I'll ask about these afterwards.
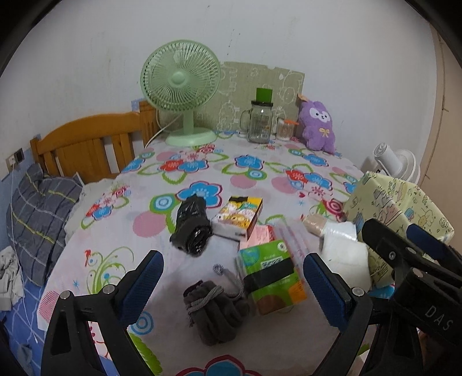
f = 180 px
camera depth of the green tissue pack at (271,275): 162 mm
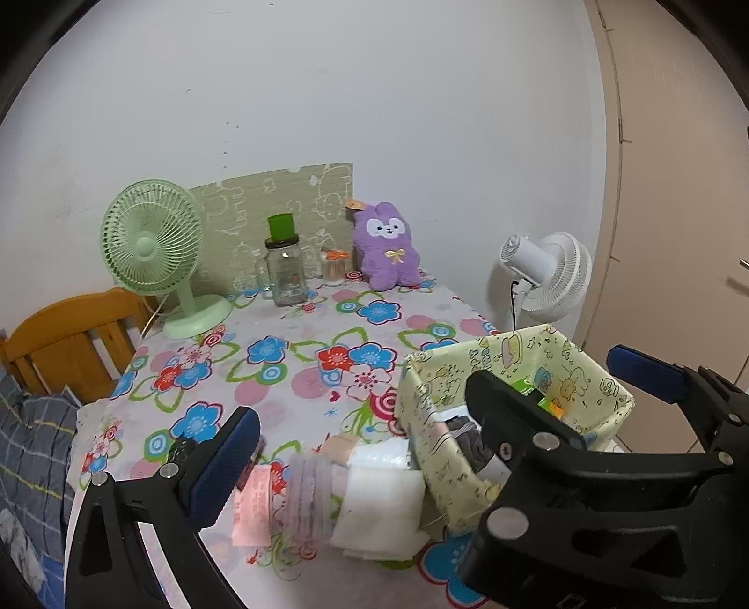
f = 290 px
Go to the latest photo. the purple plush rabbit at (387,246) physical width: 138 mm
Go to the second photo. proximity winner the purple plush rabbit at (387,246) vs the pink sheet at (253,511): The pink sheet
